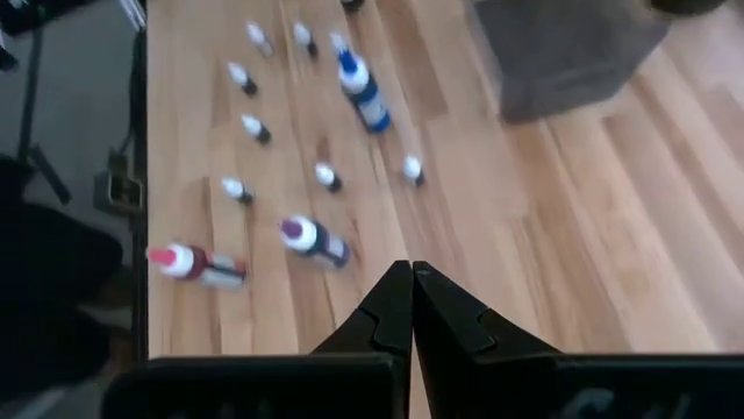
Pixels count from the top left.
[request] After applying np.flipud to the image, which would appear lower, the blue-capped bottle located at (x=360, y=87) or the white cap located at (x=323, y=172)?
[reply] the blue-capped bottle
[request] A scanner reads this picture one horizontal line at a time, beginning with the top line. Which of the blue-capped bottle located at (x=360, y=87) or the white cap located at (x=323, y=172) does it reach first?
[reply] the blue-capped bottle
